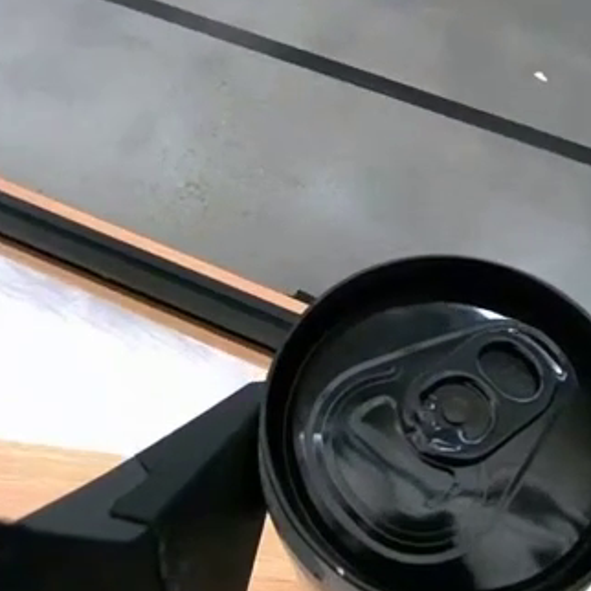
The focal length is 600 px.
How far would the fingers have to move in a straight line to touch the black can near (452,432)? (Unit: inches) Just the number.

0.9

